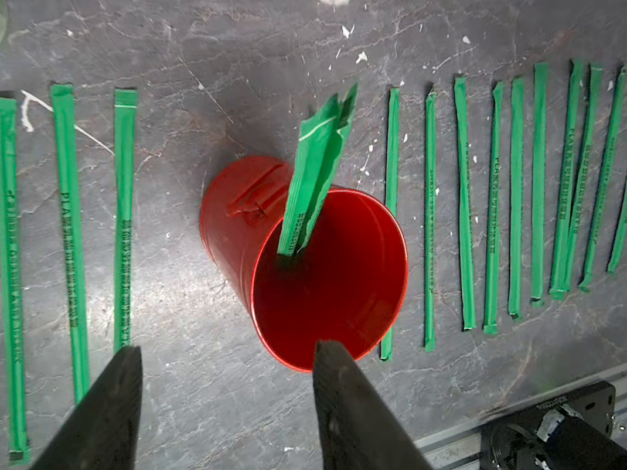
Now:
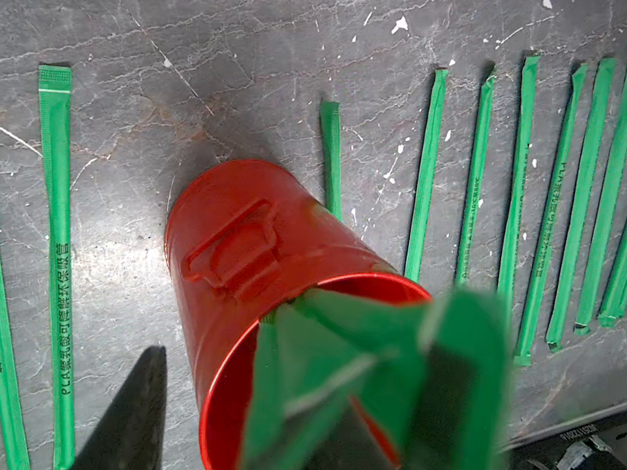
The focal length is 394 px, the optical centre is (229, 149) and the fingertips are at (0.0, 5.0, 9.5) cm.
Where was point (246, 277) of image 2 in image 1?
[272, 200]
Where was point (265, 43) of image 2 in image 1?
[268, 71]
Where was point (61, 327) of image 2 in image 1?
[123, 289]
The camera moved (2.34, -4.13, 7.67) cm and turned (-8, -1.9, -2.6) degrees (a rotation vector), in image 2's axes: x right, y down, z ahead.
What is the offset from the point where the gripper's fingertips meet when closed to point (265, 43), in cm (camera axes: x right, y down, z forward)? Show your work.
In image 1: (268, 71)
Lens distortion: small
With the camera's turn undone = (268, 71) rotated by (8, 1.9, 2.6) degrees = (288, 14)
Shift in y = 14 - 43 = -29 px
Pixels from centre = 14 - 149 = -135 px
Depth = (focal length × move down - pixels from centre × move ahead) / shift = (394 × (-4.13) - (-135) × 7.67) / (-29) = (-1627.22 - (-1035.45)) / (-29) = -591.77 / (-29) = 20.4 cm
Right of the camera ≈ 1.9 cm
Down from the camera ≈ -5.1 cm
From the fingertips = (right, down, depth) - fingertips = (1.9, -5.1, 20.4) - (0.0, 5.0, 9.5) = (1.9, -10.1, 10.9) cm
Between the fingers? no
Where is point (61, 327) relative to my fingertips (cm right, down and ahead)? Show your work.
In image 1: (123, 289)
Lens distortion: small
With the camera's turn undone = (123, 289) rotated by (8, 1.9, 2.6) degrees = (136, 224)
Shift in y = 224 - 327 = -103 px
Pixels from centre = 224 - 149 = 75 px
Depth = (focal length × move down - pixels from centre × move ahead) / shift = (394 × (-4.13) - 75 × 7.67) / (-103) = (-1627.22 - 575.25) / (-103) = -2202.47 / (-103) = 21.4 cm
Right of the camera ≈ -9.1 cm
Down from the camera ≈ 9.1 cm
From the fingertips = (right, down, depth) - fingertips = (-9.1, 9.1, 21.4) - (0.0, 5.0, 9.5) = (-9.1, 4.1, 11.9) cm
Between the fingers? no
